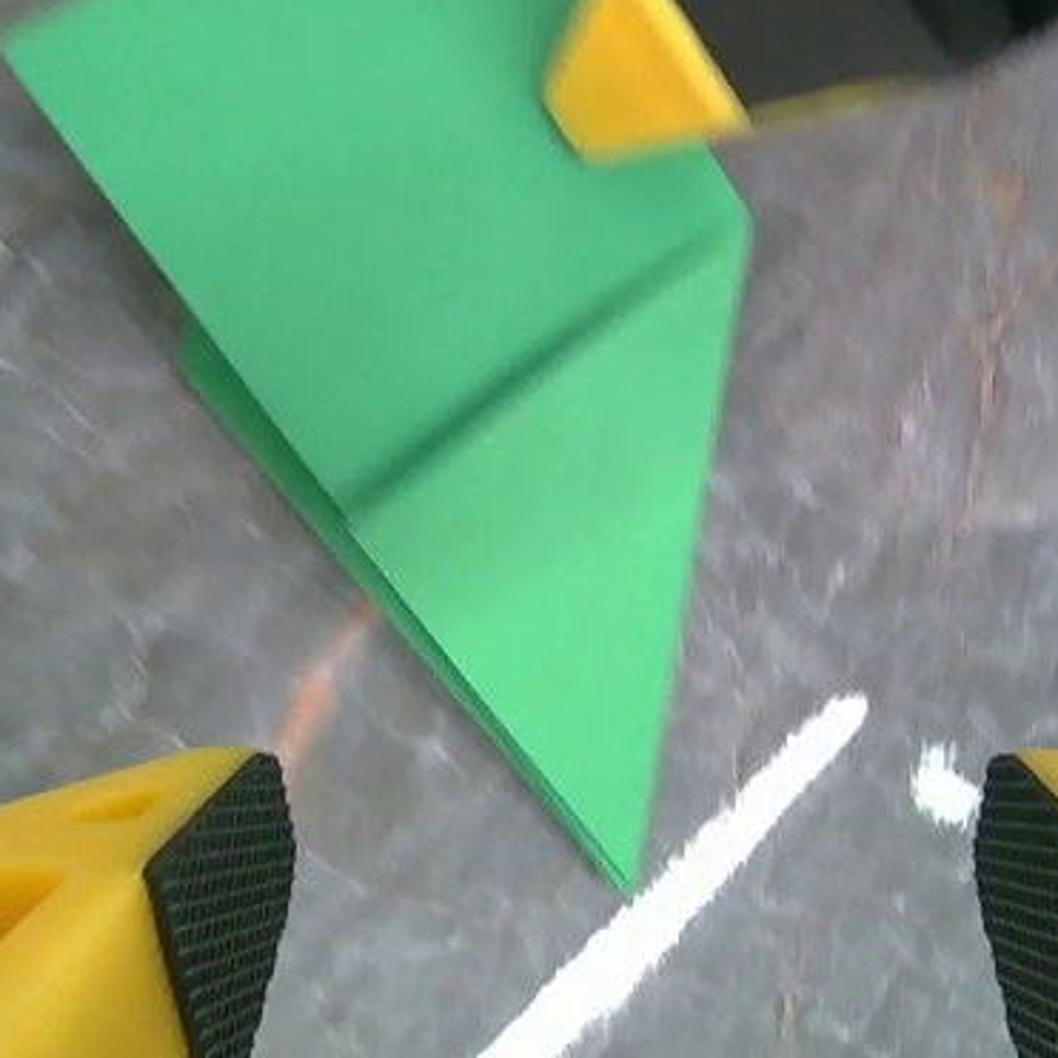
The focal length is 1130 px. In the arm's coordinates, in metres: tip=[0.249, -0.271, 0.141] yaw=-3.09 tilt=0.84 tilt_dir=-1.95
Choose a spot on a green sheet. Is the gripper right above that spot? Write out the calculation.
Green sheet: at (457, 337)
Spot straight below the gripper: (349, 757)
Gap right in the image ≈ 0.010 m
Gap up in the image ≈ 0.075 m
Image right, in the arm's axes = (cos(yaw), sin(yaw)) = (cos(-3.09), sin(-3.09)) = (-0.999, -0.052)
Image up, in the arm's axes = (-sin(yaw), cos(yaw)) = (0.052, -0.999)
Move = gap right * image right + gap up * image up = 0.010 * (-0.999, -0.052) + 0.075 * (0.052, -0.999) = (-0.006, -0.075) m
Goal = tip + move = (0.249, -0.271) + (-0.006, -0.075) = (0.243, -0.346) m
Length of the move = sqrt((-0.006)^2 + (-0.075)^2) = 0.075 m
Lined up (within 0.02 m)? 0.075 >= 0.02, so no
